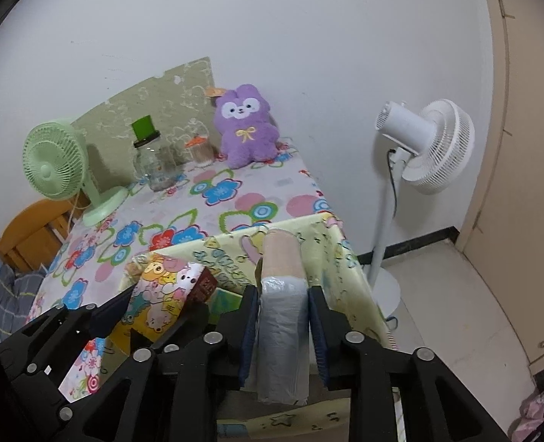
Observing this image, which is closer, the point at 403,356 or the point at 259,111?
the point at 403,356

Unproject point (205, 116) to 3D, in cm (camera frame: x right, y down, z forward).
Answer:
(-18.3, -28.4, 57.8)

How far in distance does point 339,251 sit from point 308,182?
27.5 centimetres

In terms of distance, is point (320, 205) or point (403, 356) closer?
point (403, 356)

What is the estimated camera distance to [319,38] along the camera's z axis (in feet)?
1.56

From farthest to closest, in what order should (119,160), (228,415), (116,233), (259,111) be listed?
(119,160) → (259,111) → (116,233) → (228,415)

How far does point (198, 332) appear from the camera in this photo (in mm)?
110

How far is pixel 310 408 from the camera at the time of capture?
0.09 meters

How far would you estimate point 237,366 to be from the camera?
0.218ft

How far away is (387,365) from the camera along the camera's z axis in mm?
63

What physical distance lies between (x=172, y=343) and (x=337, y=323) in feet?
0.25

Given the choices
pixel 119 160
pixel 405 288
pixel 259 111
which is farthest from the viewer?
pixel 405 288

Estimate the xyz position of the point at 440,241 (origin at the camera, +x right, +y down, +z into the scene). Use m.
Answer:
(0.955, 0.103, 1.078)

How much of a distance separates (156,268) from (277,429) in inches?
4.56

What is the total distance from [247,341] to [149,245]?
35.7cm

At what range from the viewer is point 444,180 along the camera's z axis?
443 mm

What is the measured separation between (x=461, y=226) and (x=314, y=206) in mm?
1102

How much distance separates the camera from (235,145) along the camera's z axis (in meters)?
0.50

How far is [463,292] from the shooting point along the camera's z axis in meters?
0.82

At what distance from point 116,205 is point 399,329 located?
111.2 centimetres

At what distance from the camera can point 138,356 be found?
6.1 centimetres

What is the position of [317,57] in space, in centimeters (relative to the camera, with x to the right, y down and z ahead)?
(11.6, -44.2, 50.9)

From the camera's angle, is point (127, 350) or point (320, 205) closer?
point (127, 350)
